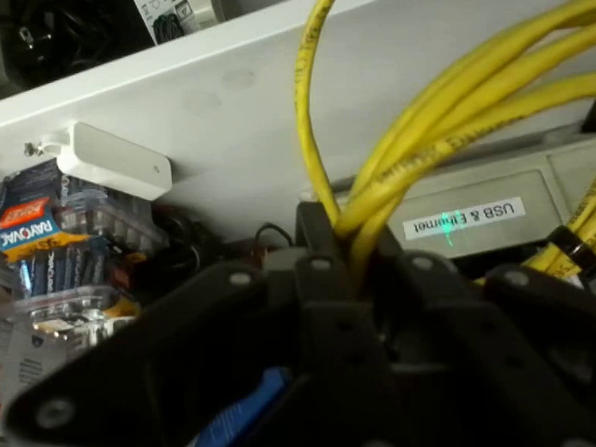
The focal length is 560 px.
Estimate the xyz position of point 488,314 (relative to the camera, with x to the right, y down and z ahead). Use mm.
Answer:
(34, 16, 105)

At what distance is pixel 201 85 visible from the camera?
28.9 centimetres

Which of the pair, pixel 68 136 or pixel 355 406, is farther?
pixel 68 136

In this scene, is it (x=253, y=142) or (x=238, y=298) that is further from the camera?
(x=253, y=142)

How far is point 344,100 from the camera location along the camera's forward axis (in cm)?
33.3

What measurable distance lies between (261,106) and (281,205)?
12.7 cm

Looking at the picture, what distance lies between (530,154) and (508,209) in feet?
0.130

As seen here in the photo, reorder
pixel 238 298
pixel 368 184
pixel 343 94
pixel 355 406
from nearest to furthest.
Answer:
pixel 355 406, pixel 238 298, pixel 368 184, pixel 343 94

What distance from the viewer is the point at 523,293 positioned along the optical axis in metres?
0.121

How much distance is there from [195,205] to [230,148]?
0.251 ft

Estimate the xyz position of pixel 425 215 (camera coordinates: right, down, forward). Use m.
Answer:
(0.078, -0.005, 0.358)

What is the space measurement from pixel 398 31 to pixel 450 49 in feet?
0.122

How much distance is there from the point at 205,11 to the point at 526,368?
41.9 cm

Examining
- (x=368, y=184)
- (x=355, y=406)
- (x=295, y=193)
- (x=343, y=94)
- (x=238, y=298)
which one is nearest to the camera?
(x=355, y=406)

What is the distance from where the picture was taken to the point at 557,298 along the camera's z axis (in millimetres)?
120

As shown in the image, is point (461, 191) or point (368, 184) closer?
point (368, 184)

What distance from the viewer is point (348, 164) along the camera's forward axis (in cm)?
39.9

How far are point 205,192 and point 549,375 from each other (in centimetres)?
32.1

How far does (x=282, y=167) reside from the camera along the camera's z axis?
378 mm

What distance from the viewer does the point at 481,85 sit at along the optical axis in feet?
0.438

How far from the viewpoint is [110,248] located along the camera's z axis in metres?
0.329

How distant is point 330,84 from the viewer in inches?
12.52

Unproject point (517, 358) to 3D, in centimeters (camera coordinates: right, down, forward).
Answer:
(3.4, 2.1, 9.4)
